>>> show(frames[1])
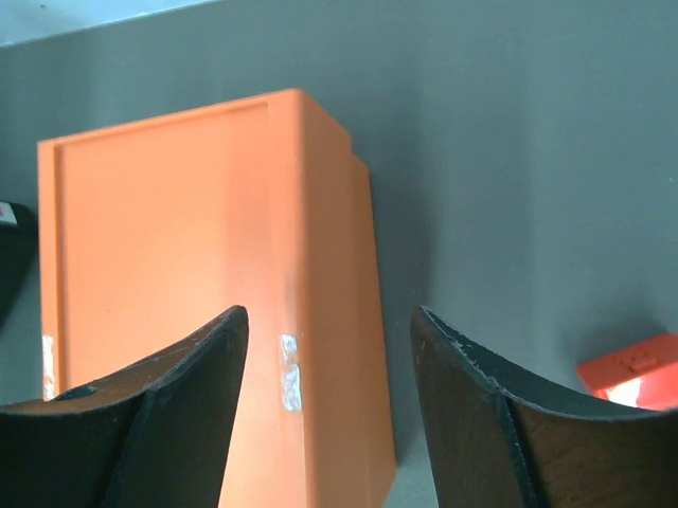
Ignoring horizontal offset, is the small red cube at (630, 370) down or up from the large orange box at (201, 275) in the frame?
Down.
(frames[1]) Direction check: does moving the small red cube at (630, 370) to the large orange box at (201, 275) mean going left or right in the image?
Left.
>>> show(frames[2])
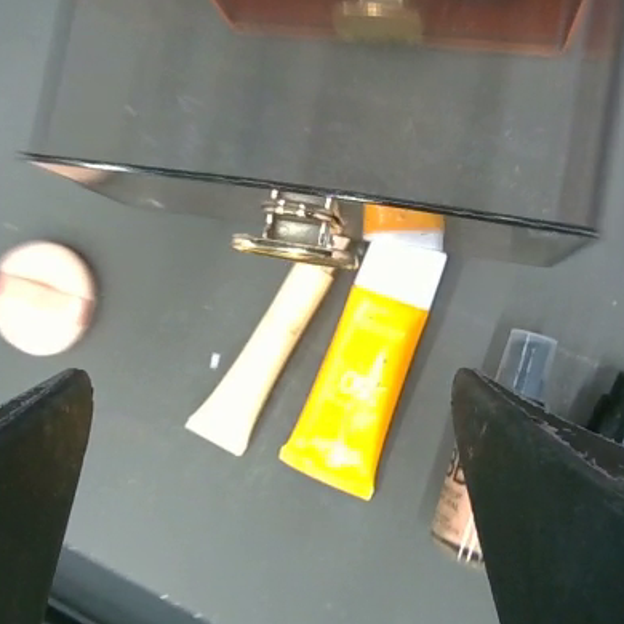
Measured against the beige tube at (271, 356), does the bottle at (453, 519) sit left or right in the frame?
Right.
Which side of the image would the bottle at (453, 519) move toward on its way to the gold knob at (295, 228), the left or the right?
Left.
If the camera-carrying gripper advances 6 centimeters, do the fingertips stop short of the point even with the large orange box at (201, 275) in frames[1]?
No.
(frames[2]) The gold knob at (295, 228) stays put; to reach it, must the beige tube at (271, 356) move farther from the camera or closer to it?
Closer.
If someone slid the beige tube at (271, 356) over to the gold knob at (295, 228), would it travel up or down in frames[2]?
Up.
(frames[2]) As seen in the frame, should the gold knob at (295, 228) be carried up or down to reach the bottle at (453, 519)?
Down.
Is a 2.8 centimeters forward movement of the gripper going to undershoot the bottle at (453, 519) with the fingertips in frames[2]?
No.
